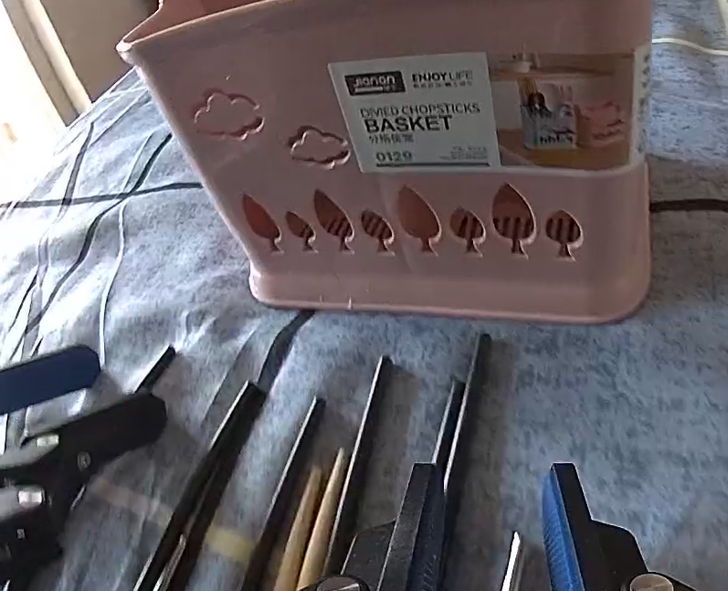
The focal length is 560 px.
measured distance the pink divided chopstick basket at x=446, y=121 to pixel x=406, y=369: 0.075 m
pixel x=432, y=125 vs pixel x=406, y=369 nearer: pixel x=432, y=125
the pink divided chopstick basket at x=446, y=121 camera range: 0.132 m
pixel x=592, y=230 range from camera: 0.144 m
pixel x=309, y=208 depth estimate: 0.175 m
